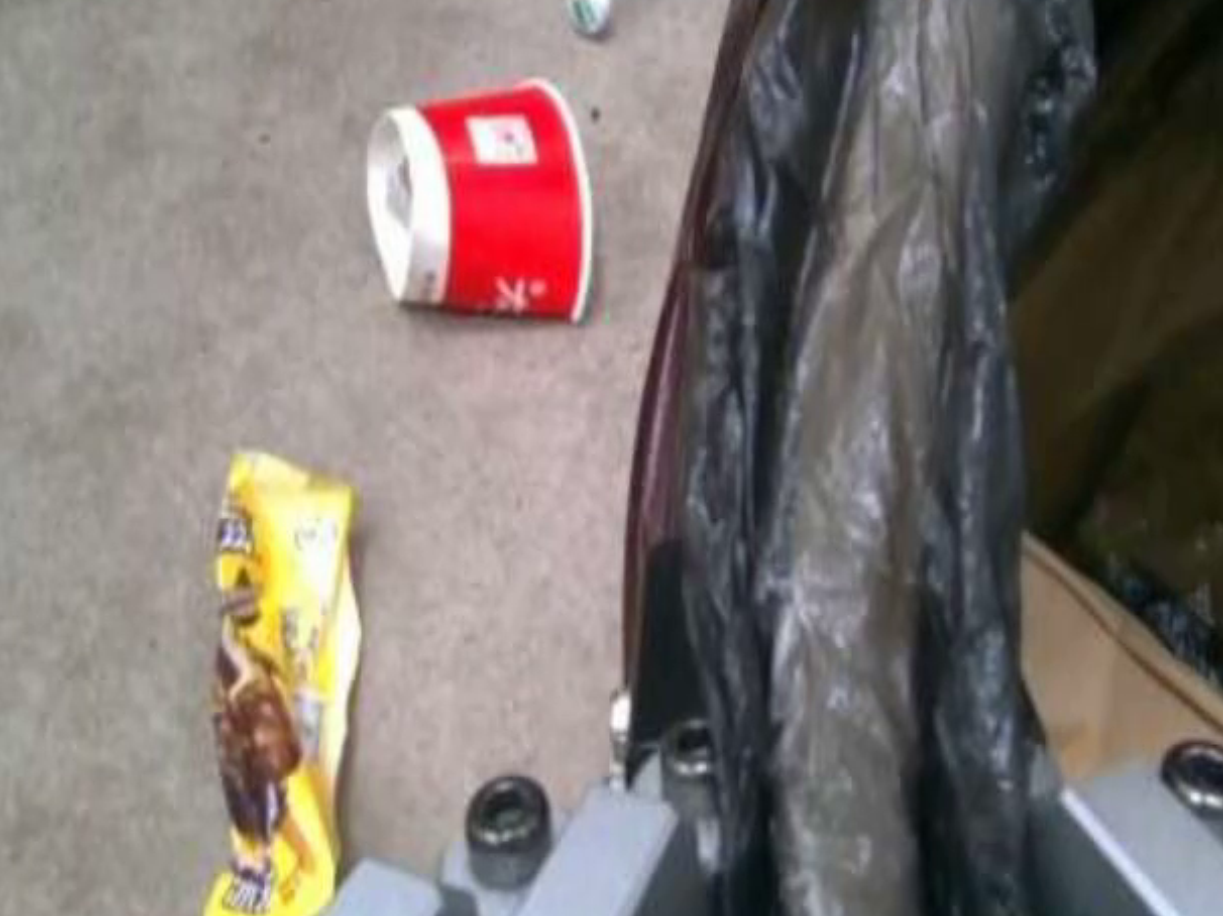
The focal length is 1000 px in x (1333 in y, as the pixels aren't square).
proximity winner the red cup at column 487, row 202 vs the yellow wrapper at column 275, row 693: yellow wrapper
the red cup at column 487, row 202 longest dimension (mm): 140
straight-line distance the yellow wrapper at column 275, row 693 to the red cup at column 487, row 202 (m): 0.243
